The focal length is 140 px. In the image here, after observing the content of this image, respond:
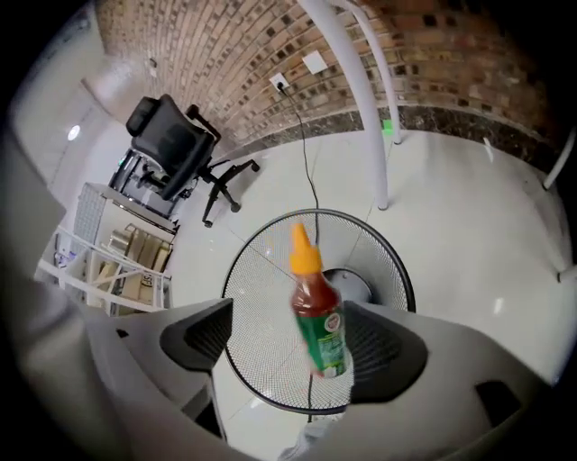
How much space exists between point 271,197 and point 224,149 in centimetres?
148.2

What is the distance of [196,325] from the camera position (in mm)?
45

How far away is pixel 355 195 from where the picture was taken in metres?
0.454

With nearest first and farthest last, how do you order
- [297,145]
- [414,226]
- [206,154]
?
1. [414,226]
2. [206,154]
3. [297,145]

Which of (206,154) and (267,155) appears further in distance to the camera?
(267,155)

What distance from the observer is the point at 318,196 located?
55.2 cm

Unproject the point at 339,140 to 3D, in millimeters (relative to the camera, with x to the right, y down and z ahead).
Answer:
(268, -500, 636)

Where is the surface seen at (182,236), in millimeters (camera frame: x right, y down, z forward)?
(-1480, 56, 1579)

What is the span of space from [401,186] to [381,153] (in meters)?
0.238

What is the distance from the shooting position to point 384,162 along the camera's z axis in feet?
0.763

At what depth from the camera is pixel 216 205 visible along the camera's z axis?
1.216 m

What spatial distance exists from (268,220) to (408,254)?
1.910 feet

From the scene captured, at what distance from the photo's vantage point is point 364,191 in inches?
17.29

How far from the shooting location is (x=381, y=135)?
0.615 feet

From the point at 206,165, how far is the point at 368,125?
98.9cm

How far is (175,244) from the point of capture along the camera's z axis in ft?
5.515

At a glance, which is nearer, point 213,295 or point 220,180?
point 213,295

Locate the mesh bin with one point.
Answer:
(253, 341)
